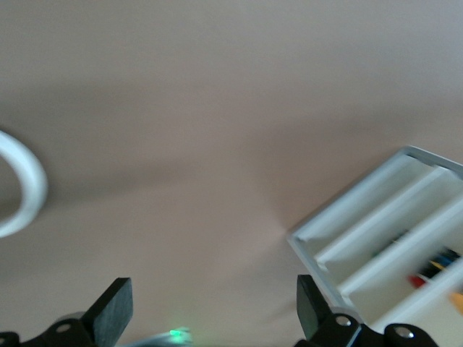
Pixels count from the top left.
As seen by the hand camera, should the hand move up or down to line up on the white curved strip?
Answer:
up
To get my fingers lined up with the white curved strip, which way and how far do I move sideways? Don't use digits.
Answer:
twenty-five centimetres to the left
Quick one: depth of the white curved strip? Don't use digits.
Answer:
thirty-five centimetres
